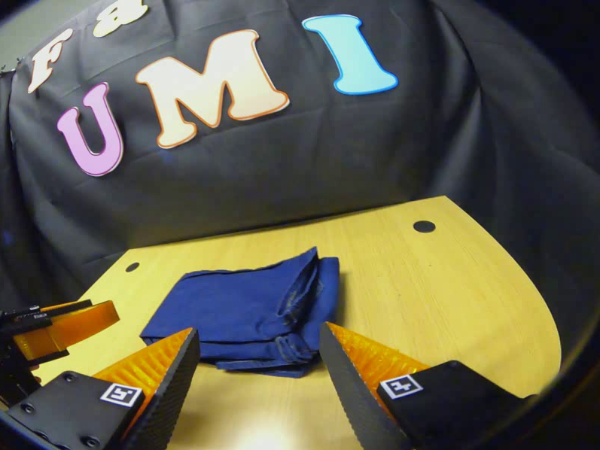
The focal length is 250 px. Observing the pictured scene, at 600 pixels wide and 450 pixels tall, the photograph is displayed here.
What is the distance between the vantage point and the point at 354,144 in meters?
0.561

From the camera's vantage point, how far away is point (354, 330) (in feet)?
1.087

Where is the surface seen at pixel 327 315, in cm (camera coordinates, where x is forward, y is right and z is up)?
(30.6, 4.2, -13.9)

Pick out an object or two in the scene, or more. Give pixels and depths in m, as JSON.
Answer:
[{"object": "jeans", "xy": [257, 305], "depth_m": 0.349}]

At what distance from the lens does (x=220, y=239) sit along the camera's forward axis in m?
0.675

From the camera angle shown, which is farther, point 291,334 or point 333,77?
point 333,77

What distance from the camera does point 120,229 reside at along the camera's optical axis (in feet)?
2.128

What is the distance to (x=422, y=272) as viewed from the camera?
1.340ft

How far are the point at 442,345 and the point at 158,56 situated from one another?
892 mm

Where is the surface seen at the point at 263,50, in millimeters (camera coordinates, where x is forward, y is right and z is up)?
(428, -60, 479)

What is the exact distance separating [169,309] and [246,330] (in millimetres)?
181

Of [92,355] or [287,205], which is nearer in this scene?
[92,355]

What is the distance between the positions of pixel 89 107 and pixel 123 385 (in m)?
0.781

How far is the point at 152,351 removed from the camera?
0.094 meters

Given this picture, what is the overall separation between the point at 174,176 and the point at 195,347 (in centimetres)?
57.8

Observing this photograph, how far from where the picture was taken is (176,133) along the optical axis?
51.1 cm

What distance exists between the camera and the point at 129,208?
0.607 meters

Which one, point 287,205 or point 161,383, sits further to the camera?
point 287,205
